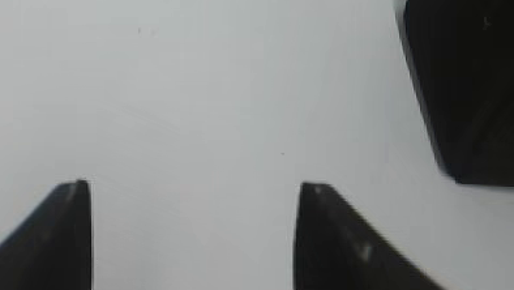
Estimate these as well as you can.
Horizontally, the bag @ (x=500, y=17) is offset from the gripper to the right.
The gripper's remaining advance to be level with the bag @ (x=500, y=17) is 0.256 metres.
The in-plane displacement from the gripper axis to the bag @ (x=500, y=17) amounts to 0.180 metres to the right and 0.039 metres down.
